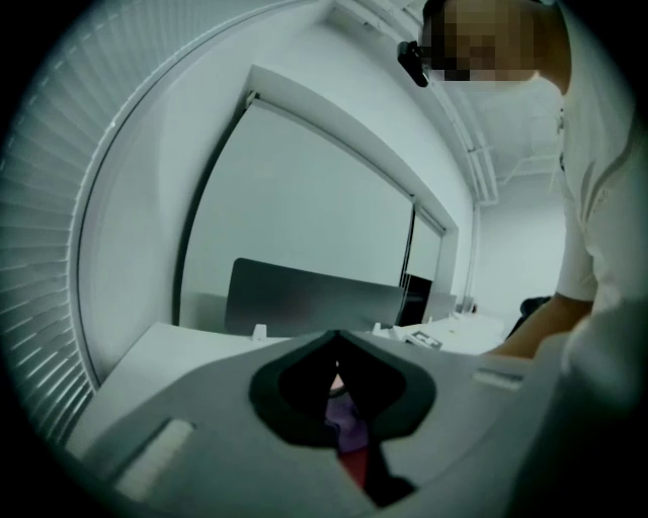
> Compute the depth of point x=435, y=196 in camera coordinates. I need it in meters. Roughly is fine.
1.10 m
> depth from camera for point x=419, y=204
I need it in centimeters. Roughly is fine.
126 cm
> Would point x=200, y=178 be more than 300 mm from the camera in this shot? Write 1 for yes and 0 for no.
1
